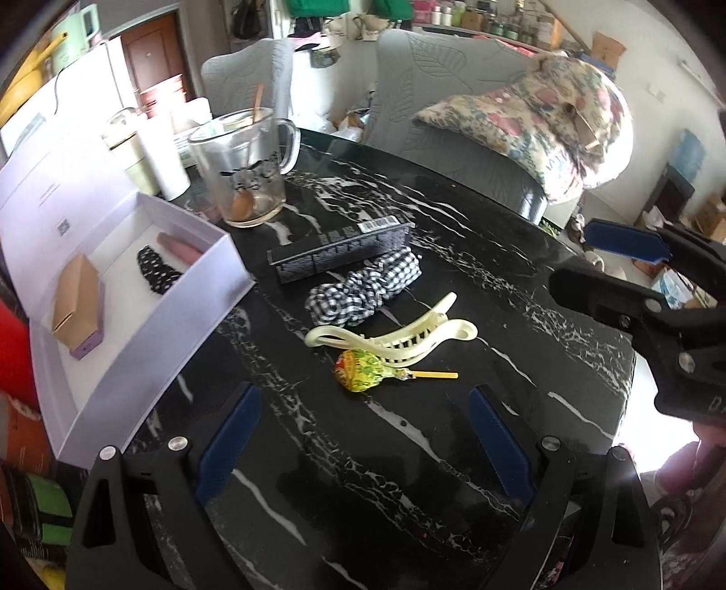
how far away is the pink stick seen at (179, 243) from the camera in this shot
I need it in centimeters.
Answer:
Roughly 23.5 centimeters.
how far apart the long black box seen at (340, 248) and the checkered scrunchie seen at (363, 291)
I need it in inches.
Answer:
Estimated: 1.9 inches.
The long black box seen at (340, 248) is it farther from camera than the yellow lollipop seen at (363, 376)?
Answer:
yes
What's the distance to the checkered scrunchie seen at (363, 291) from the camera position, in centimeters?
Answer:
About 18.8 centimeters.
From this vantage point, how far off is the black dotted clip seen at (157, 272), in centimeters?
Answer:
Close to 20.1 centimeters.
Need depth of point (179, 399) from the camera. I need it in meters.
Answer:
Looks like 0.166 meters.
